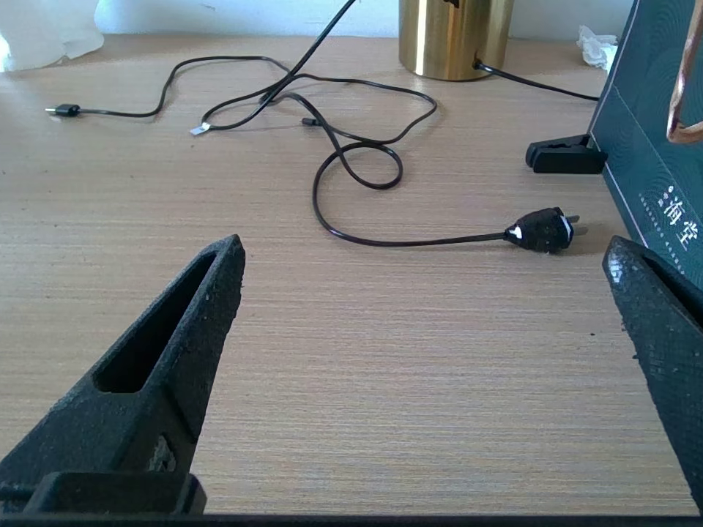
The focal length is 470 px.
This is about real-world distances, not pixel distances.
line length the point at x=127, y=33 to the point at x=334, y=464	600 mm.
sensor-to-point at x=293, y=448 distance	238 mm.
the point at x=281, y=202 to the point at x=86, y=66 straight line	343 mm.
